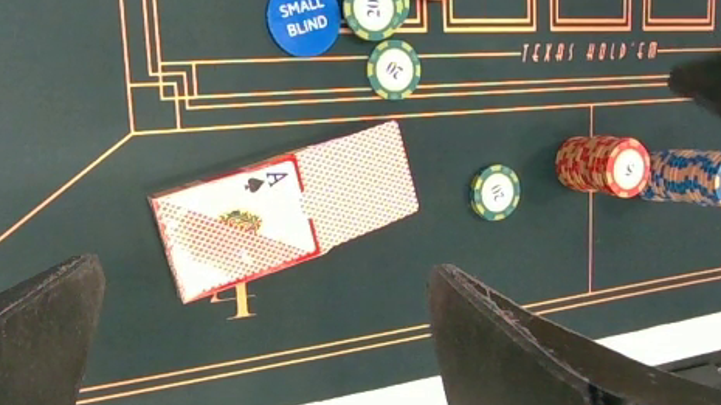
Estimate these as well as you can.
tool tip to the green chip seen at (394, 62) along axis: 249 mm.
camera depth of the blue button disc seen at (304, 11): 380 mm.
fingertip-to-blue button disc seen at (304, 11) lateral offset: Right 15 mm.
